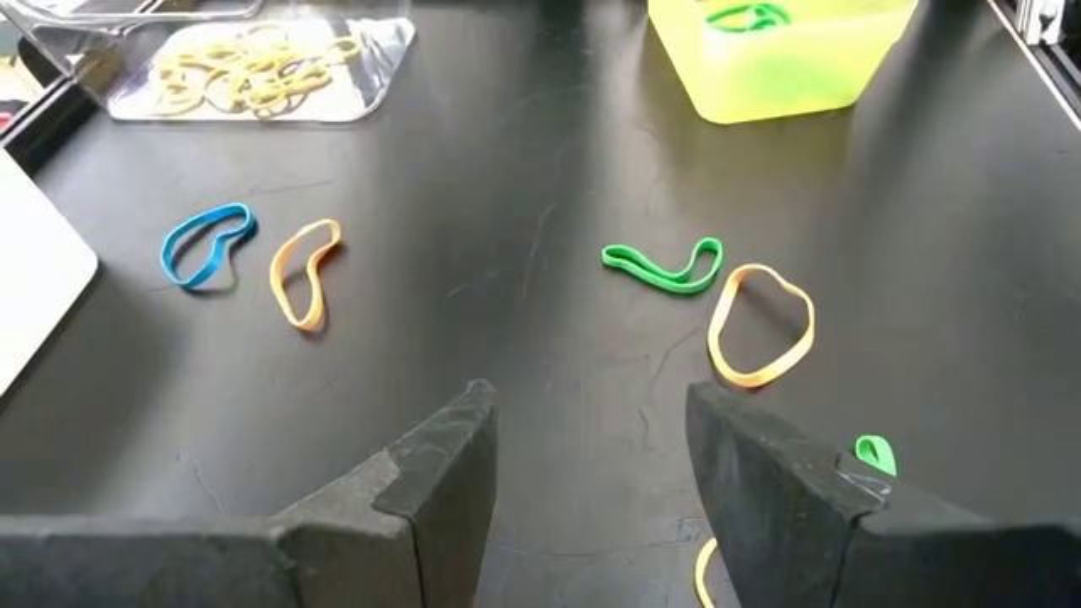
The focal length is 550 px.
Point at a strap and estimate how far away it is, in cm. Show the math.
Location: (767, 374)
Endpoints: (717, 308), (804, 352)
Size in pixels = sqrt((804 - 717)**2 + (352 - 308)**2) = 97 px
Physical size ~ 4.5 cm
Distance = focal length * physical size / size in pixels = 550 * 4.5 / 97 = 25.5 cm
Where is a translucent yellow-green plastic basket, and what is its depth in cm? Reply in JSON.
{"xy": [782, 70], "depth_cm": 33.0}
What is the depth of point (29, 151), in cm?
39.8
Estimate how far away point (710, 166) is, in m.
0.339
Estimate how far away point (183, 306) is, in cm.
30.6
